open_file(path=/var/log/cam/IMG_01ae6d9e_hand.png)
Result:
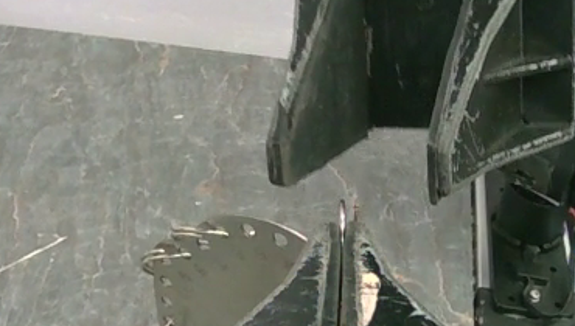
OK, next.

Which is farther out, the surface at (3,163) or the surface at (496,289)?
the surface at (3,163)

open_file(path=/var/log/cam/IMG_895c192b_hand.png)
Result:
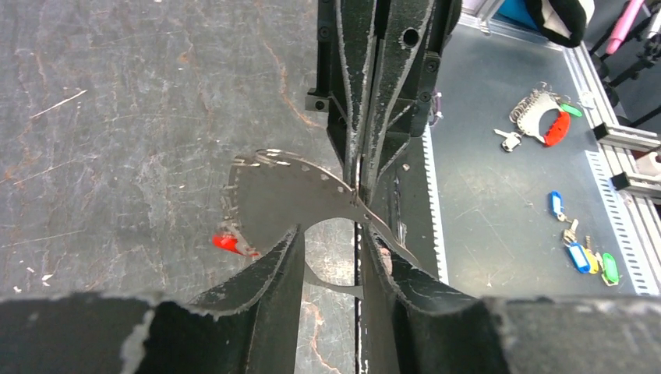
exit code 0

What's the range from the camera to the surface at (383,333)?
8.2 cm

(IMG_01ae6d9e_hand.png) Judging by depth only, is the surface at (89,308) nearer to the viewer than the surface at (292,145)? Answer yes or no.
no

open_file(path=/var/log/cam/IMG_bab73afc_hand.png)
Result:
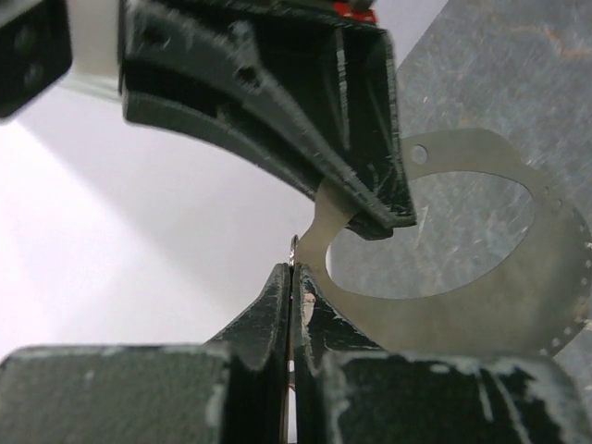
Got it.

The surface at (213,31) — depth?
12.9 cm

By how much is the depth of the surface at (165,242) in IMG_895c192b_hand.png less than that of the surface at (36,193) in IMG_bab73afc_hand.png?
38.5 cm

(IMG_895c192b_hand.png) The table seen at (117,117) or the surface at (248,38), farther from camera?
the surface at (248,38)

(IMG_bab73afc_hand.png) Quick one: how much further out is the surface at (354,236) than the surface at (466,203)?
28.7 cm

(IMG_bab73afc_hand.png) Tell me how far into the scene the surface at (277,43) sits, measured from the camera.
15.2 cm

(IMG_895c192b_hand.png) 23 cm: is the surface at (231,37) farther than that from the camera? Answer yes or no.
yes

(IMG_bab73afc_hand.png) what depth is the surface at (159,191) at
87.0 cm

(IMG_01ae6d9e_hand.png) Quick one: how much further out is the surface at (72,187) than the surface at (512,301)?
11.8 cm

